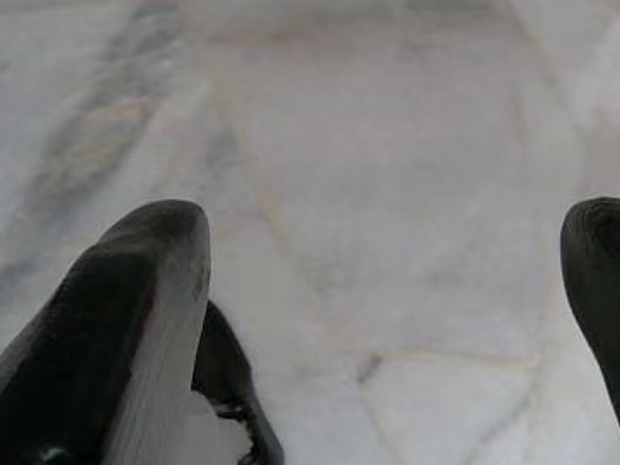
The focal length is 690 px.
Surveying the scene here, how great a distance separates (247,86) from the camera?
2.322 feet

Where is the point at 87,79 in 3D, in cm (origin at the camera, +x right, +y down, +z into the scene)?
(-23.3, -16.0, 70.5)

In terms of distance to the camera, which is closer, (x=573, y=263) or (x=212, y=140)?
(x=573, y=263)

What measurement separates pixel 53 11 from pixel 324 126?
31.4 centimetres

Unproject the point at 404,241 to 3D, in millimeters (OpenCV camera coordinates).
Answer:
(92, 7, 704)

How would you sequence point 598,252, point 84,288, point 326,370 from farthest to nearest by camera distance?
point 326,370
point 598,252
point 84,288

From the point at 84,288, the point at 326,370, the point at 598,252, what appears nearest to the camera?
the point at 84,288

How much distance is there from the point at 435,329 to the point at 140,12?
0.44 m

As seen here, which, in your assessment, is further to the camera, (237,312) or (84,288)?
(237,312)

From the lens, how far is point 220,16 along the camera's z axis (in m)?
0.71

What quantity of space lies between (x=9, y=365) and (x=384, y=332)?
64.6 cm

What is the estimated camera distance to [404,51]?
716 mm

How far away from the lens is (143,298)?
0.07m

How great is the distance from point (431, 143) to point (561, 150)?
134 mm

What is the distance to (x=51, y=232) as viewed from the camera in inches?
27.63

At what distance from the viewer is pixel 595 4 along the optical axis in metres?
0.73

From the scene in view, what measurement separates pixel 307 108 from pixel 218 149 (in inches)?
3.94

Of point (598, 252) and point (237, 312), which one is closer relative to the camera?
point (598, 252)

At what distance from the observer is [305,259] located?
0.70m

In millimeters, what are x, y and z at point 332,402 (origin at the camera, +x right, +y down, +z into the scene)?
(20, 162, 690)

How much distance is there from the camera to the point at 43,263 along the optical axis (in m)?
0.70

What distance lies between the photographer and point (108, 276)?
0.07 metres

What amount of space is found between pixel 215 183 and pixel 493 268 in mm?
291
